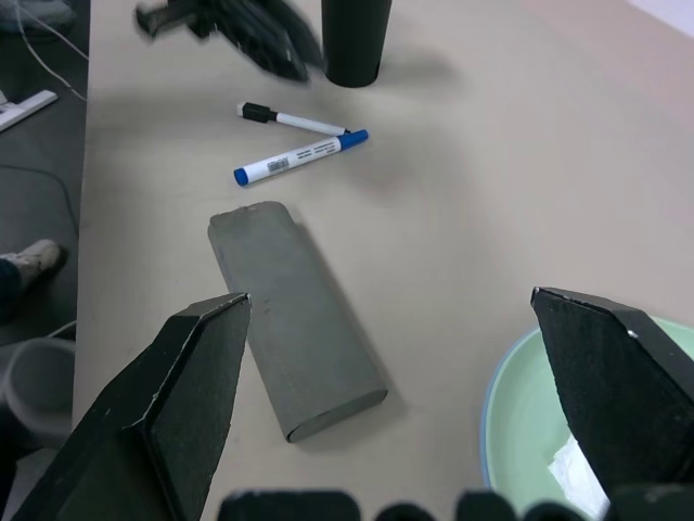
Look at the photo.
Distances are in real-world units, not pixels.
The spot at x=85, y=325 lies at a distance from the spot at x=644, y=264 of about 0.405 m.
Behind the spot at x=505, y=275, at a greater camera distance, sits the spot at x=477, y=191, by 0.053 m.
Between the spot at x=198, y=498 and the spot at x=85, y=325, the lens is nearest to the spot at x=198, y=498.
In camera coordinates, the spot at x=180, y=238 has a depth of 0.320 m.
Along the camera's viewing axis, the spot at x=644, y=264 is 0.328 m out.
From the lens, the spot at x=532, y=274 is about 0.314 m away.
